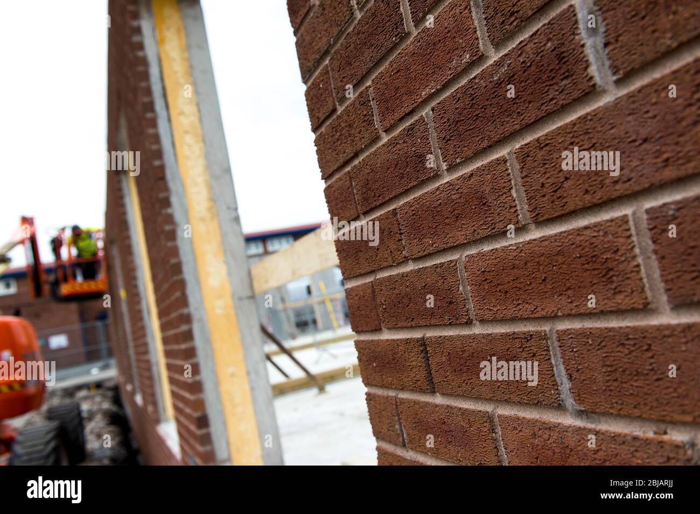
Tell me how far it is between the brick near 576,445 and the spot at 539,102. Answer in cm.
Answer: 28.3 centimetres
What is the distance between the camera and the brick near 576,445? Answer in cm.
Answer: 58.1 centimetres
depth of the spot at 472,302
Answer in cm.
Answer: 60.0 centimetres
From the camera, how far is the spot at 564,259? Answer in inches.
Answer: 22.8 inches
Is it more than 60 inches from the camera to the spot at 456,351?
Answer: no
